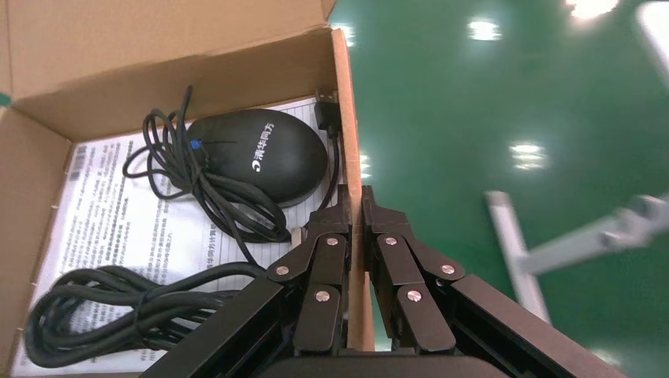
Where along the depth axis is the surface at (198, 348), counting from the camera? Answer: 2.9 inches.
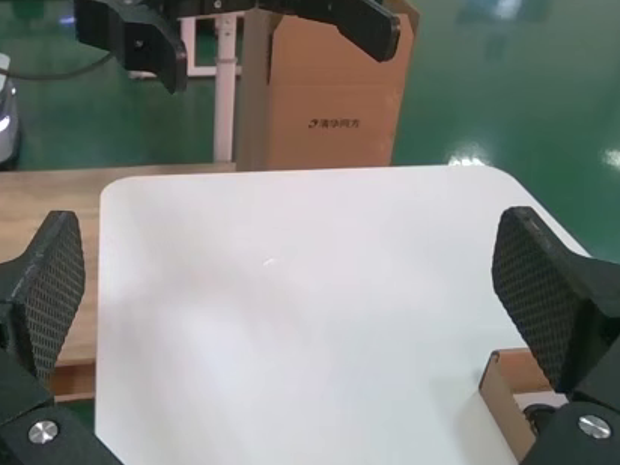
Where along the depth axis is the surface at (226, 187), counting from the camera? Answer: 33.9 inches.
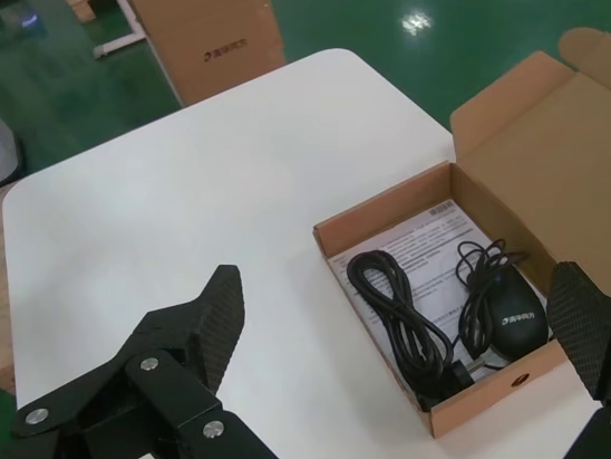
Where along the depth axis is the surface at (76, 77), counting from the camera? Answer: 103.7 inches.
